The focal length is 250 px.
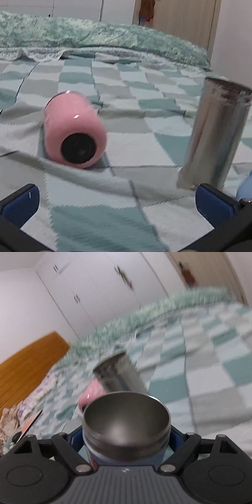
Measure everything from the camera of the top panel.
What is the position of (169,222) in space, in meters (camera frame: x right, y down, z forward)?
(0.047, 0.103, 0.246)

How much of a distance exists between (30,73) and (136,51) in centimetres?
51.4

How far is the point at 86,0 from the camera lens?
6.541ft

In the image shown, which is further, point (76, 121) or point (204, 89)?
point (76, 121)

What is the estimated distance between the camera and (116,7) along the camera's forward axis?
2.088 m

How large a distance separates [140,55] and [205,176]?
85.1 cm

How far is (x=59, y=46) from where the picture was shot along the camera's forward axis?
980mm

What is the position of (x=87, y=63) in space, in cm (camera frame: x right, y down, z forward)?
(-14.5, -23.9, 90.7)

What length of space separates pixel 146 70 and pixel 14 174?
2.537ft

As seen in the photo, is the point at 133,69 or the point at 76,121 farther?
the point at 133,69

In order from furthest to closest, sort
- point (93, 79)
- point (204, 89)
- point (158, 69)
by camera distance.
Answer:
point (158, 69) → point (93, 79) → point (204, 89)

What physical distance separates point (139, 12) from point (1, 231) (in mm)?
2358

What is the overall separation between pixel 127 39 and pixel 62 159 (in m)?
0.887

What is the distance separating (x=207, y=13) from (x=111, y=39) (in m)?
1.774

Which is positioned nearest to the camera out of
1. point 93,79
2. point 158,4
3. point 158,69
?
point 93,79

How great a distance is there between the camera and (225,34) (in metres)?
2.318

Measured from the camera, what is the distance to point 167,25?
2.282m

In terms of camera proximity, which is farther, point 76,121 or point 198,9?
point 198,9

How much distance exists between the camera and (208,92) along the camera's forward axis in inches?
10.29

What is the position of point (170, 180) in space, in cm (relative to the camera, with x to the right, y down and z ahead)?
(6.0, 7.4, 32.2)

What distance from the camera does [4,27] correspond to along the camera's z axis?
100.0cm

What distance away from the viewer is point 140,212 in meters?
0.258

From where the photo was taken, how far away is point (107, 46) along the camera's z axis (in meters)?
1.034
